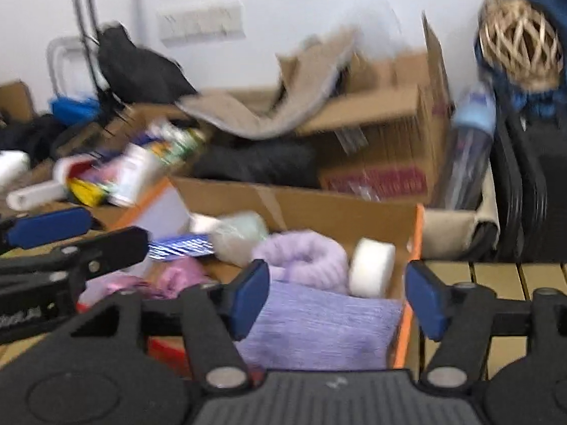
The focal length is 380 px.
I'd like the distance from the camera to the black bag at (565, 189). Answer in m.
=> approximately 0.543 m
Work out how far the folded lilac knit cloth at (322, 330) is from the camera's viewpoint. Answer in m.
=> approximately 0.297 m
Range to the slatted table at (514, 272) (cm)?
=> approximately 39.3 cm
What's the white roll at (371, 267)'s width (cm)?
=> approximately 4.1 cm
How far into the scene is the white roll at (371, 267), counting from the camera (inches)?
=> approximately 13.5 in
